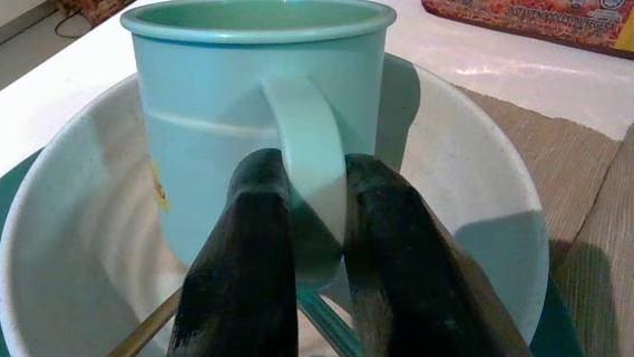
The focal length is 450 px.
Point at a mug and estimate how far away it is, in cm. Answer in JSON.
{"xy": [244, 75], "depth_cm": 11.3}
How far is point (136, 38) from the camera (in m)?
0.13
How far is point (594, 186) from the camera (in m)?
0.20
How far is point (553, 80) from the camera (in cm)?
26.1
